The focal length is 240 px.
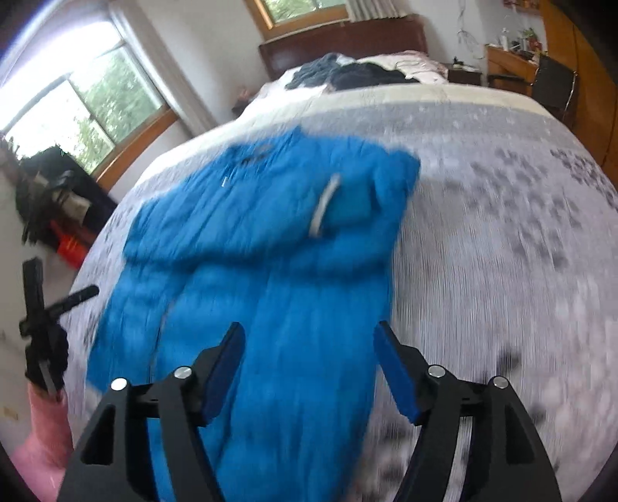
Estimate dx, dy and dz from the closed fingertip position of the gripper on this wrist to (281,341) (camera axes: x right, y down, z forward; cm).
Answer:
(-2.3, 2.8, 5.8)

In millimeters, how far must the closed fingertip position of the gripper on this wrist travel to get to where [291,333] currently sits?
64

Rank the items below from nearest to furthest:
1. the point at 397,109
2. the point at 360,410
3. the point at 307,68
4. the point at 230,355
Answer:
the point at 230,355
the point at 360,410
the point at 397,109
the point at 307,68

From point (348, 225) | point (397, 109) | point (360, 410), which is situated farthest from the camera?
point (397, 109)

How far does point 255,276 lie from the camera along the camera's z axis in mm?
230

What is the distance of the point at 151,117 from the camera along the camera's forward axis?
1.469 m

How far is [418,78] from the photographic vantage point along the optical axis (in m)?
1.186

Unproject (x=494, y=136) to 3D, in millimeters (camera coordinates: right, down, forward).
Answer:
(298, -201, 252)

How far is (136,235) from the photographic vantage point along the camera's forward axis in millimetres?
358

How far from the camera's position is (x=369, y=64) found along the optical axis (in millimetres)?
579

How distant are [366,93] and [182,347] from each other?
2.046ft

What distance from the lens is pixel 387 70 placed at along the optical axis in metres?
0.616

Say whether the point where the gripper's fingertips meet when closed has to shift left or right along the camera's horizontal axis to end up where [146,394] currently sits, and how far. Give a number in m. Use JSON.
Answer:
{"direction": "left", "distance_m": 0.061}

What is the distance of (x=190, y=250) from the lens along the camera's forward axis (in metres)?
0.269

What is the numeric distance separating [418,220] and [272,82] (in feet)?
8.468

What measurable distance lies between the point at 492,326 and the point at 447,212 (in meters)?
0.125

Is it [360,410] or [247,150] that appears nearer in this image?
[360,410]

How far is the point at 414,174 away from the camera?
0.718 feet

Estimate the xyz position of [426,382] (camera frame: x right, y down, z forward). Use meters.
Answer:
(0.043, 0.044, 0.071)

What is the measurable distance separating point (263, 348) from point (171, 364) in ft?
0.375

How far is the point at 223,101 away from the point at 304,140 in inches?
104.93

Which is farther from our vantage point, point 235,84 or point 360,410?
point 235,84

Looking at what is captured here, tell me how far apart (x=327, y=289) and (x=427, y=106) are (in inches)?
16.32

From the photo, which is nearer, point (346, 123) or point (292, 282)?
point (292, 282)

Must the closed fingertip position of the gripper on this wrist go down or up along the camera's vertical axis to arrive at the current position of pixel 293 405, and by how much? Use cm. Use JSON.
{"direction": "down", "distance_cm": 7.1}

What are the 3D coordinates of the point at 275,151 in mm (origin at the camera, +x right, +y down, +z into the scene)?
(-56, -185, 365)

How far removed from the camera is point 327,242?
0.204 metres
